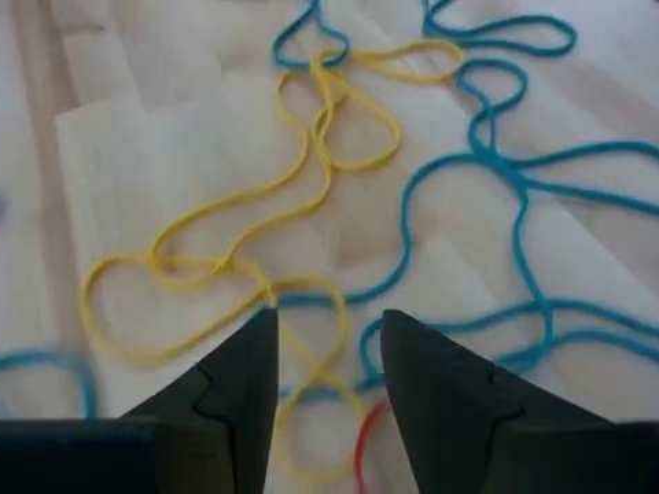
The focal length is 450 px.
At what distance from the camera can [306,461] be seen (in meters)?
0.12

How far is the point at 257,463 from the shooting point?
76mm

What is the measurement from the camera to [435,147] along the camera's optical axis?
19.4cm

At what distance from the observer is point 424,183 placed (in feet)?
0.60

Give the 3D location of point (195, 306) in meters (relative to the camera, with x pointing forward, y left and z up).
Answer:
(0.151, 0.047, -0.021)

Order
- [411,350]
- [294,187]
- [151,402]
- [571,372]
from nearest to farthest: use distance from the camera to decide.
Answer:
1. [151,402]
2. [411,350]
3. [571,372]
4. [294,187]

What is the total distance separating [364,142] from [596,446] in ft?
0.55

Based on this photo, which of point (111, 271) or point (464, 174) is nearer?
point (111, 271)

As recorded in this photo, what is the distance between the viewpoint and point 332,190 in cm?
18.1

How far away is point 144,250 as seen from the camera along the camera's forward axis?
0.16 meters

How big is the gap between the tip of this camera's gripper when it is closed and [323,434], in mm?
38

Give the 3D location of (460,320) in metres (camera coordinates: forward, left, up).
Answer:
(0.148, -0.042, -0.024)

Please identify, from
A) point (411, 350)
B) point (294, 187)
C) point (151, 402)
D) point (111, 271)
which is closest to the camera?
point (151, 402)

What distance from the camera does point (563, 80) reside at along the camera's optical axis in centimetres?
21.8

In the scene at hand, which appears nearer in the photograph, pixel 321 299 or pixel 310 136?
pixel 321 299

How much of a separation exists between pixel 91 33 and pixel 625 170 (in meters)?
0.28

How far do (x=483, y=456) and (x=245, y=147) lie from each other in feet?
0.53

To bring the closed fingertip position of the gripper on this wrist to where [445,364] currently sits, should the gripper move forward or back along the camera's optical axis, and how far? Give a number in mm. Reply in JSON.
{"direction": "back", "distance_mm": 33}

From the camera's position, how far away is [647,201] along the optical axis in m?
0.18

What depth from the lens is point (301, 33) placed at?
24.5 centimetres

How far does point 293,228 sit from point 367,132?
0.06 metres

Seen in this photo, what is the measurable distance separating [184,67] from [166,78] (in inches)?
0.47

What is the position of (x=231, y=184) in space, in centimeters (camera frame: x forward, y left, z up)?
(18.3, 4.1, 2.6)

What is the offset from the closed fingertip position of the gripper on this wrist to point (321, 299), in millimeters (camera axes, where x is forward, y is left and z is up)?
(42, 3, 2)

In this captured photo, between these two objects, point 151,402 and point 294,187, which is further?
point 294,187

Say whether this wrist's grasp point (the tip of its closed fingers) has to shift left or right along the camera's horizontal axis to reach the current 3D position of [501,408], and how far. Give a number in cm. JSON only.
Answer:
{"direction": "right", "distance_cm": 2.3}

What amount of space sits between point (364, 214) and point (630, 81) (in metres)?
0.15
